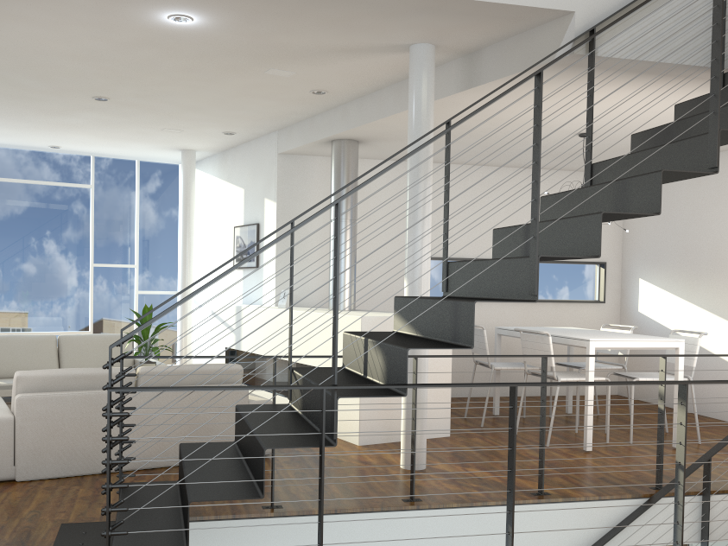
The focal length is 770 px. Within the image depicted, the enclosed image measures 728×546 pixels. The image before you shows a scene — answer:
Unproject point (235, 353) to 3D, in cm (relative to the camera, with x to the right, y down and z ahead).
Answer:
(-115, 72, 680)

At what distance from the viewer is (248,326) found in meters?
6.53

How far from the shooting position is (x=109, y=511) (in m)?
2.32

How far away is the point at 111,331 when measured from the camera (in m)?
8.45

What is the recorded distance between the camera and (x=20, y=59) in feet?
15.5

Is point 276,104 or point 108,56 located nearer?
point 108,56

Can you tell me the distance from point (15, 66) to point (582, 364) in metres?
4.67

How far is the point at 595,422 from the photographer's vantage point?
238 inches

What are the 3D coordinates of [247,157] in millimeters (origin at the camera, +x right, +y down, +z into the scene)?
(-1126, -1110, 7403)

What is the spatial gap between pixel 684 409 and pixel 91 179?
23.1ft

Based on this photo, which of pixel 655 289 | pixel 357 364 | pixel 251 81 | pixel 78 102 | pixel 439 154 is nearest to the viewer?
pixel 357 364

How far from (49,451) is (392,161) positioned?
4218mm

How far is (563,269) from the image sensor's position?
7669 mm

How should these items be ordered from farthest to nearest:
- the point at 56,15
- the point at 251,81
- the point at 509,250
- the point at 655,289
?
the point at 655,289 → the point at 251,81 → the point at 56,15 → the point at 509,250

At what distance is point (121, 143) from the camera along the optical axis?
298 inches

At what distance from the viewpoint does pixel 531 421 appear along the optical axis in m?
6.05

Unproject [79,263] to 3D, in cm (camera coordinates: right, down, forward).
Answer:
(-311, -10, 828)

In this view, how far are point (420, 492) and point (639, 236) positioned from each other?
4.57m

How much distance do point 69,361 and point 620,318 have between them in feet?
17.2

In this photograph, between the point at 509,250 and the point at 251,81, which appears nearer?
the point at 509,250

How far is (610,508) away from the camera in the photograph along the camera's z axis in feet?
12.8

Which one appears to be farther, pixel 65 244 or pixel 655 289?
pixel 65 244

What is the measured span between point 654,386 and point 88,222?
605 cm
